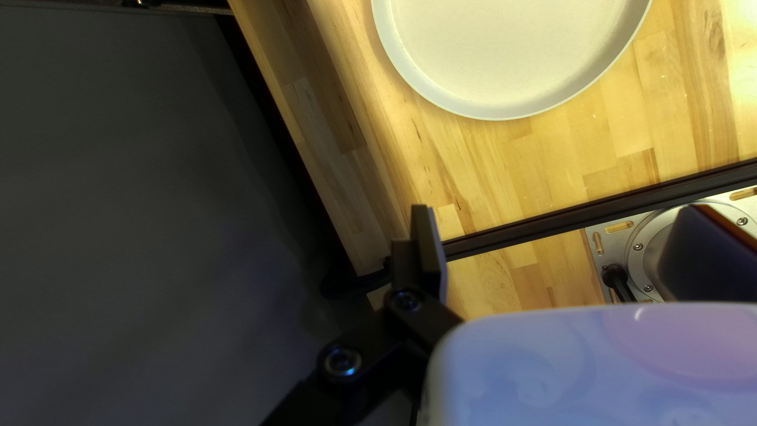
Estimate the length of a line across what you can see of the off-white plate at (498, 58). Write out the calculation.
Actual size ≈ 21.4 cm
Edge pixels: (390, 60), (615, 60)
Size in pixels = 615 − 390 = 225 px
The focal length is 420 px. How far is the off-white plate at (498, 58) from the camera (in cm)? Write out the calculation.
Distance = focal length × actual size ÷ size in pixels = 420 × 21.4 ÷ 225 = 39.9 cm
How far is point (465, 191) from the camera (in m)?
0.48
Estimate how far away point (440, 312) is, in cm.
9.8
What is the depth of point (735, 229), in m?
0.12
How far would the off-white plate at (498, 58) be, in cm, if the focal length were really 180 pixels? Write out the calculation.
Distance = focal length × actual size ÷ size in pixels = 180 × 21.4 ÷ 225 = 17.1 cm
